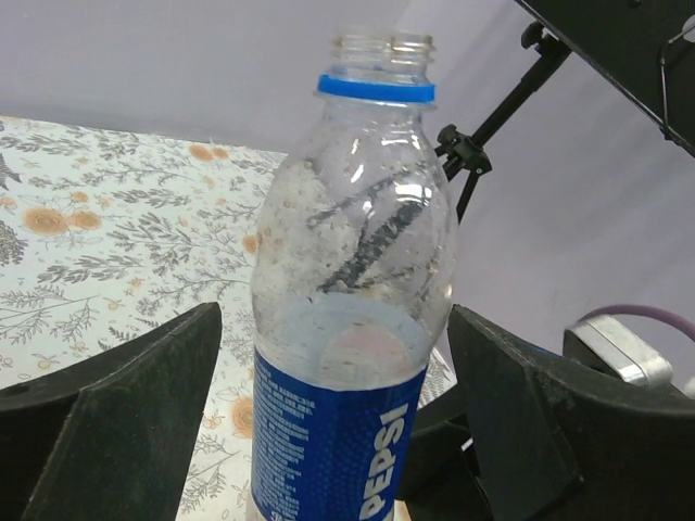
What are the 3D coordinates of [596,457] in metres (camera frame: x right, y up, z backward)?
(0.039, -0.029, -0.064)

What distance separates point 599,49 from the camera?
0.354 meters

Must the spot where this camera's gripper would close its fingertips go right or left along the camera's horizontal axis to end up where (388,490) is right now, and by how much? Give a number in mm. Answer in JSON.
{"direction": "right", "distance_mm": 19}

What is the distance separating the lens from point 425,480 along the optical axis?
0.812 feet

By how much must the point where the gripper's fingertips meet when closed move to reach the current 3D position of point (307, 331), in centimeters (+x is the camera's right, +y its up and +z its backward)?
(-0.7, -0.1, 3.1)

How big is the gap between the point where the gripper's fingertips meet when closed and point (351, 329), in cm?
3.4

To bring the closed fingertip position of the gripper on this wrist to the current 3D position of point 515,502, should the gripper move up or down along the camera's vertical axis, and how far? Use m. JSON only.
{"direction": "down", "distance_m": 0.035}

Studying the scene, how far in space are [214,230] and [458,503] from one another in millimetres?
487

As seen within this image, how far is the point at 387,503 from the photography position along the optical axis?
15.2cm

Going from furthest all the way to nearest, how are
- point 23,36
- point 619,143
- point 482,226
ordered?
point 482,226, point 619,143, point 23,36

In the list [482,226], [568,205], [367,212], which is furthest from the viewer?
[482,226]

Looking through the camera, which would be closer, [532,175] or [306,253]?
[306,253]

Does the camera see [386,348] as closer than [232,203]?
Yes

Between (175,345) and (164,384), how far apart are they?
11 millimetres

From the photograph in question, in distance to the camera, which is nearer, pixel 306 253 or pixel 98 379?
pixel 98 379

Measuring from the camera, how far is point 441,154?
0.528 meters

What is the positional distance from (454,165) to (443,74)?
1.039 feet

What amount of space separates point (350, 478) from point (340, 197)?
9.1 cm

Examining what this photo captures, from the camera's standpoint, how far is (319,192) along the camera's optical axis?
0.108m

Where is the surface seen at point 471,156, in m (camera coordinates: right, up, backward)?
(0.152, 0.123, -0.486)

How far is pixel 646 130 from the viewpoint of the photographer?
54.0 centimetres

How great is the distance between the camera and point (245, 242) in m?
0.630

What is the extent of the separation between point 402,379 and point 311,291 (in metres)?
0.039

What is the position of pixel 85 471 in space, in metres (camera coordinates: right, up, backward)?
(-0.044, -0.036, -0.073)

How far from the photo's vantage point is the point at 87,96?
58.5cm

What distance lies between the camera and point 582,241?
606 millimetres
